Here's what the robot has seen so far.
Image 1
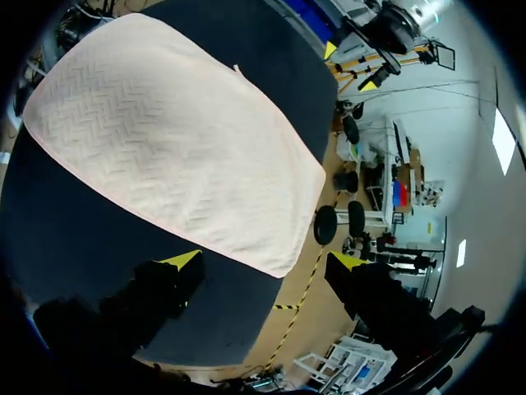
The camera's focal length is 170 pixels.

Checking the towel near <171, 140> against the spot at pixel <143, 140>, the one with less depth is the spot at pixel <143, 140>.
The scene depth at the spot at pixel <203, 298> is 261 millimetres.
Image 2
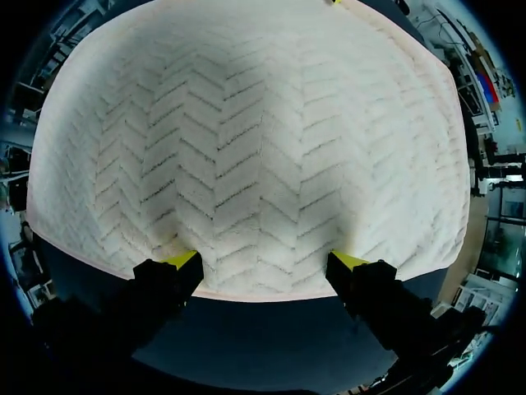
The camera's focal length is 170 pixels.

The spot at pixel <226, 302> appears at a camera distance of 106 millimetres.
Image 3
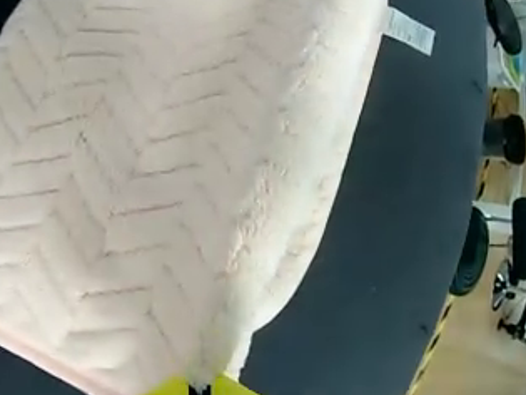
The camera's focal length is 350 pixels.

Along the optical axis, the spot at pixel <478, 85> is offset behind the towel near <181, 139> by 195 millimetres.
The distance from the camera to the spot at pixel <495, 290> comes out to 1839 millimetres.
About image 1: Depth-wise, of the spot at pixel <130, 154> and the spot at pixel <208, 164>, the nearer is the spot at pixel <130, 154>.
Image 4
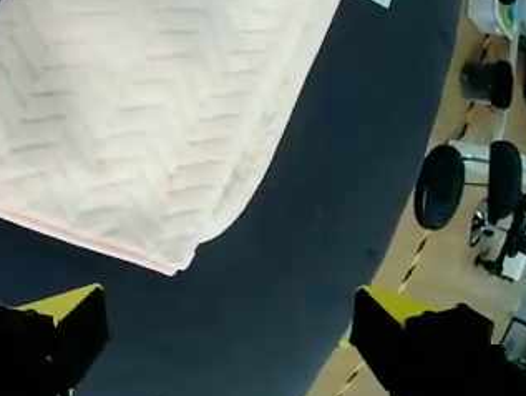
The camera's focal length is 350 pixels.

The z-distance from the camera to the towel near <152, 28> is 179 millimetres.
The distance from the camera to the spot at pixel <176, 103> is 201 millimetres.
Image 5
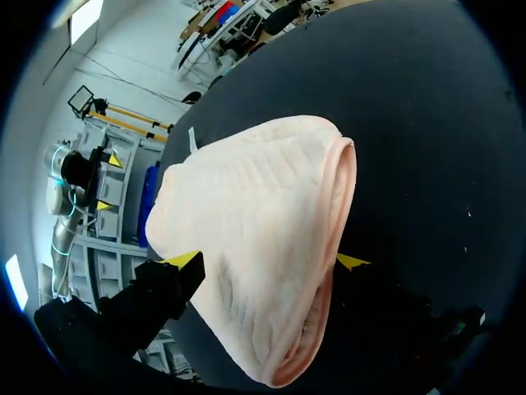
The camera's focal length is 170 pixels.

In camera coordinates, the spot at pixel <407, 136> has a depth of 79 millimetres.
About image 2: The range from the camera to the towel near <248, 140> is 100 millimetres.
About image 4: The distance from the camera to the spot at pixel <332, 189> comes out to 316 millimetres.
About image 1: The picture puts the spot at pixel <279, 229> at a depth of 372 millimetres.
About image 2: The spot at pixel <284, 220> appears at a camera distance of 103 millimetres.
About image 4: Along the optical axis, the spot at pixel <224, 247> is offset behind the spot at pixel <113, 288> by 38 millimetres.
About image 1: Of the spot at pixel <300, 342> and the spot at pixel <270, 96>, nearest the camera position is the spot at pixel <270, 96>.
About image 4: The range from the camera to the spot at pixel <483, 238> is 2129 millimetres.
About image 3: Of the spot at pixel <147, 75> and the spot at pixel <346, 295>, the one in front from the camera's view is the spot at pixel <147, 75>.
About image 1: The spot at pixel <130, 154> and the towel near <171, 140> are 72 millimetres apart.
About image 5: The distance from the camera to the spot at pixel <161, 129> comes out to 1703 millimetres.
